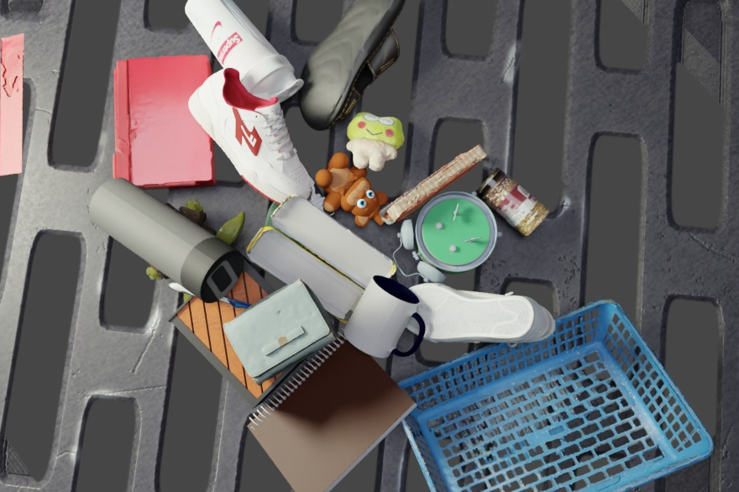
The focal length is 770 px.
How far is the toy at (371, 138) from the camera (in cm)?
121.2
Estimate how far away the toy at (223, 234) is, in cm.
119.4
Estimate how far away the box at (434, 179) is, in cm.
118.3
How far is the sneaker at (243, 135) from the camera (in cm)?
116.3
